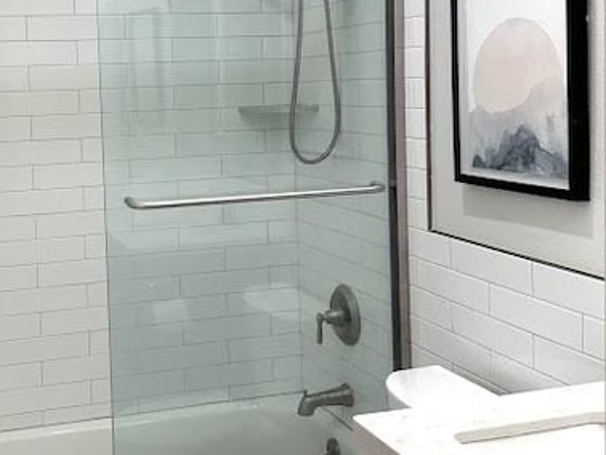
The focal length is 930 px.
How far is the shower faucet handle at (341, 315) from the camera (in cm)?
259.0
